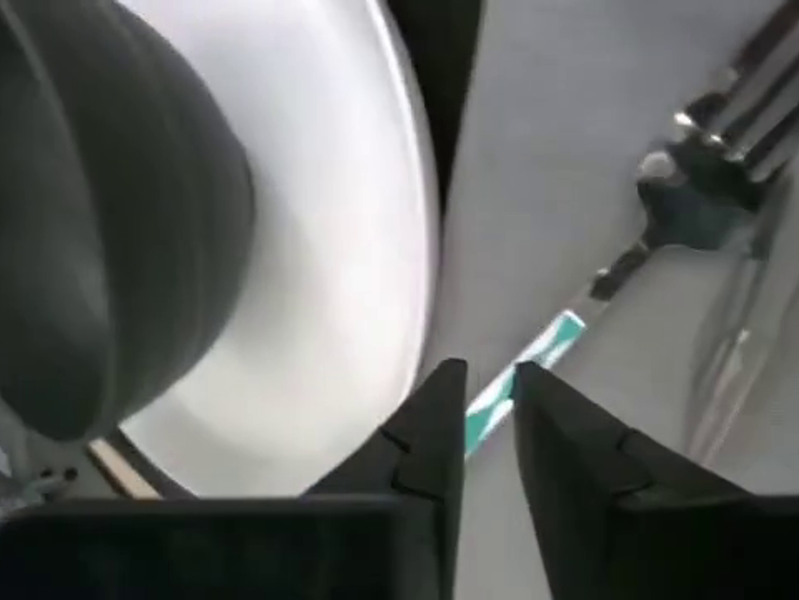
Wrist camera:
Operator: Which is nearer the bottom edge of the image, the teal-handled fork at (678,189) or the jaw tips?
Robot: the jaw tips
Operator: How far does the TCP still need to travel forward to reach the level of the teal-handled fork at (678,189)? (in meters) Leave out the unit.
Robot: 0.021
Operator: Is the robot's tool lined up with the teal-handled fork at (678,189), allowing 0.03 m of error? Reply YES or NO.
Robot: NO
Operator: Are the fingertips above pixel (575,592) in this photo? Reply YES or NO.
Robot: YES
